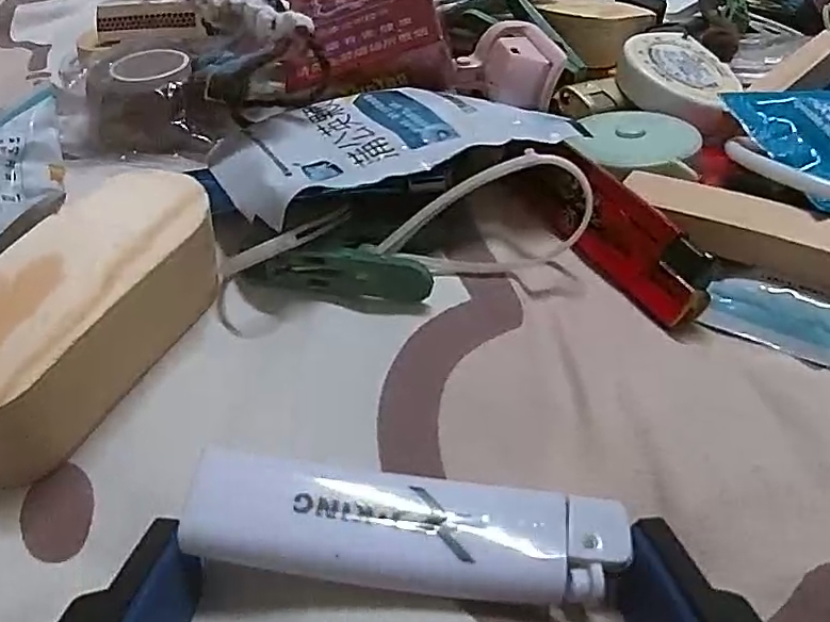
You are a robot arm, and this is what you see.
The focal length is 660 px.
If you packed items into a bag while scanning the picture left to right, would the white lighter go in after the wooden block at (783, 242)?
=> no
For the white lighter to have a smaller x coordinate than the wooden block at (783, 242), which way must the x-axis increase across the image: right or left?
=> right
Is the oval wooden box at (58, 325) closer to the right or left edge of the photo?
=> left
